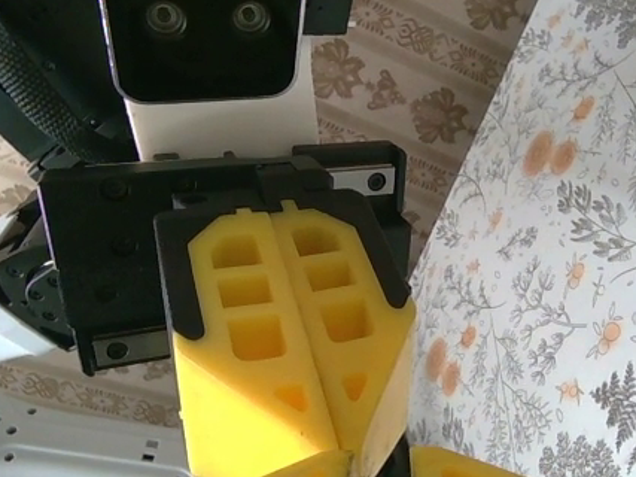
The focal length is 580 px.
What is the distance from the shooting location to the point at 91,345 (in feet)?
0.57

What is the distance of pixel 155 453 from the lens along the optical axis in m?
0.41

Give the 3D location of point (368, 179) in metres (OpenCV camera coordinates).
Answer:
(0.016, -0.018, 0.177)

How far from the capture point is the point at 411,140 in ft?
2.28

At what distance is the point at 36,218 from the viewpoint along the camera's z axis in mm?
275

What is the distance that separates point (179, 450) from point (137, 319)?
28.8 centimetres

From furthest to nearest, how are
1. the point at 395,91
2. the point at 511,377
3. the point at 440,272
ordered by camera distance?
the point at 395,91
the point at 440,272
the point at 511,377

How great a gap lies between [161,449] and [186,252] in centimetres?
33.7

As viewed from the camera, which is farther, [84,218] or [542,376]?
[542,376]

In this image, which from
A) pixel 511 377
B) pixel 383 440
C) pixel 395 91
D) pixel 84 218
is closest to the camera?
pixel 383 440

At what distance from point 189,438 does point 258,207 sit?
5.4 cm

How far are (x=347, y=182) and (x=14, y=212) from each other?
19.5 centimetres

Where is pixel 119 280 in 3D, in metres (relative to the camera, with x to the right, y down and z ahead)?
(-0.052, 0.011, 0.160)

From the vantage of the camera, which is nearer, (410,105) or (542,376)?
(542,376)

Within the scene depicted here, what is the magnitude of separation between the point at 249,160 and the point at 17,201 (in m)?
0.61

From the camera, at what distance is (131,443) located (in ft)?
1.37

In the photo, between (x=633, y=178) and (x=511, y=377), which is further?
(x=511, y=377)

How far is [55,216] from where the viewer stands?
0.15 metres

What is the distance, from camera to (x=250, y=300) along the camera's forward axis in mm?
124

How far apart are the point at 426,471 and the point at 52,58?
17.9 cm

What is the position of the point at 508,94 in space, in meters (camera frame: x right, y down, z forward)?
(0.189, -0.142, 0.563)

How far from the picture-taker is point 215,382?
107 mm

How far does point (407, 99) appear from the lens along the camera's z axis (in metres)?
0.68
